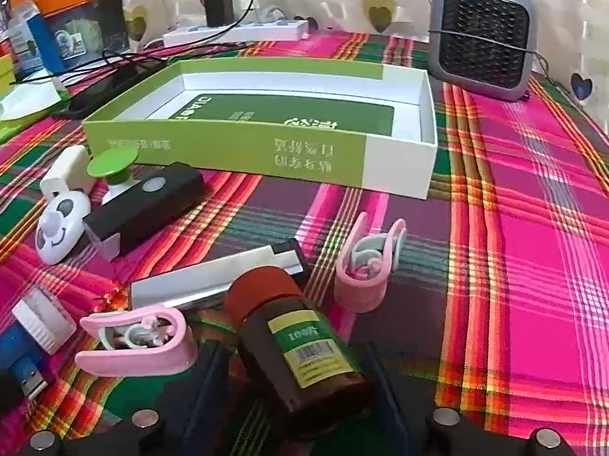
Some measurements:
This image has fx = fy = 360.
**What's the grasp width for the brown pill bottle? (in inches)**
1.1 in

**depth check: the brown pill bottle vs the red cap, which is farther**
the red cap

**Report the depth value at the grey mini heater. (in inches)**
10.4 in

